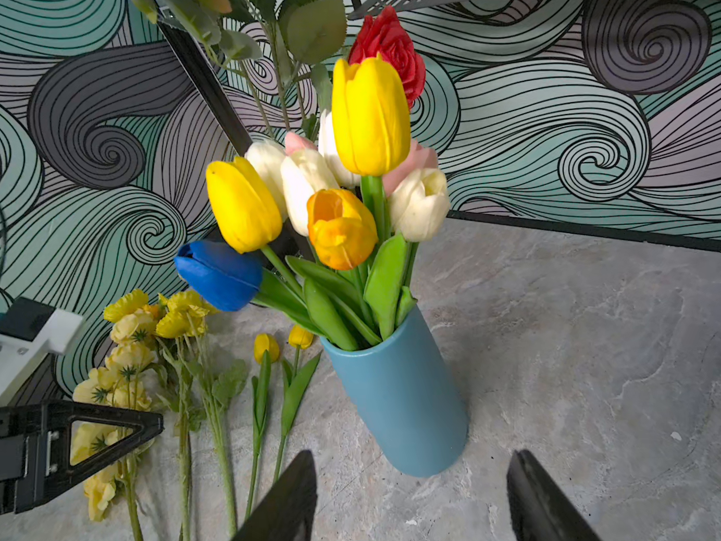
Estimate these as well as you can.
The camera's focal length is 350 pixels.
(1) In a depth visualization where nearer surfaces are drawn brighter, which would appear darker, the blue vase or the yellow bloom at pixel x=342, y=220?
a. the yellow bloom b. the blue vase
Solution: b
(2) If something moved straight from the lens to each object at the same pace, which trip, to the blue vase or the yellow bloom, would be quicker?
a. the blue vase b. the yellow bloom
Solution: b
